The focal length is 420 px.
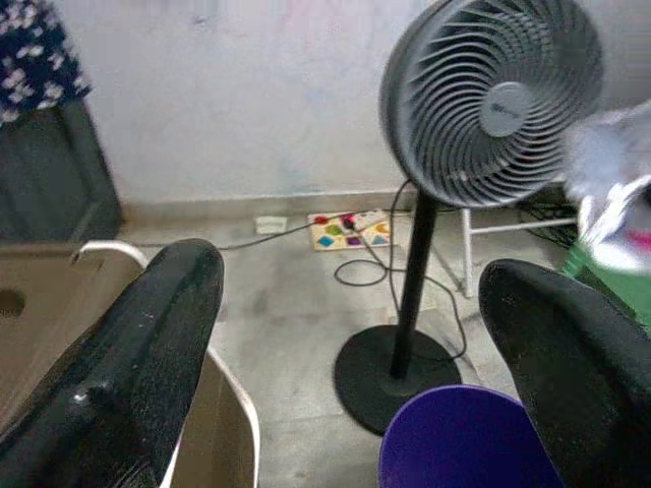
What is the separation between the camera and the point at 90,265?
0.220 metres

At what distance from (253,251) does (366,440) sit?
667 mm

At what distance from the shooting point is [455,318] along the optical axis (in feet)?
3.630

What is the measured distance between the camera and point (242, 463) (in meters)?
0.294

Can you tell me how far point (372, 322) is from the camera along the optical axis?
1094 mm

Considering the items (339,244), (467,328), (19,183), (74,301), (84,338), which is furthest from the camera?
(339,244)

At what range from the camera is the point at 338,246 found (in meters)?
1.331

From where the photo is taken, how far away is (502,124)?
49.2 centimetres

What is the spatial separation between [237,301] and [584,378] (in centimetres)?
112.0

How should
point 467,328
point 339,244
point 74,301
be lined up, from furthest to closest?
point 339,244 → point 467,328 → point 74,301

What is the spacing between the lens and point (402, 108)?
1.558 ft

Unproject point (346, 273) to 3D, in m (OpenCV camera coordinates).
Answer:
(0.055, 0.087, 1.237)

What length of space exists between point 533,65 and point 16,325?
0.536 meters

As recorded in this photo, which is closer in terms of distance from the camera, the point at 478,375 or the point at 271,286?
the point at 478,375

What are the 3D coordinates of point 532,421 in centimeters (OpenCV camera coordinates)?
(4.0, 3.5, 8.1)

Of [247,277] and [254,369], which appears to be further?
[247,277]

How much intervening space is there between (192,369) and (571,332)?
0.070 m

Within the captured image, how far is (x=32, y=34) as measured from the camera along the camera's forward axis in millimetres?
792

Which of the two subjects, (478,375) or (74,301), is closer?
(74,301)

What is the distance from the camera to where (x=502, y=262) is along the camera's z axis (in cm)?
9.9

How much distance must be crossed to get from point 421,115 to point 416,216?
23.9 cm

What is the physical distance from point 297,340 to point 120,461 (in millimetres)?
1010

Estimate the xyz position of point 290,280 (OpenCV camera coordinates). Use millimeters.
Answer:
(-110, 103, 1212)
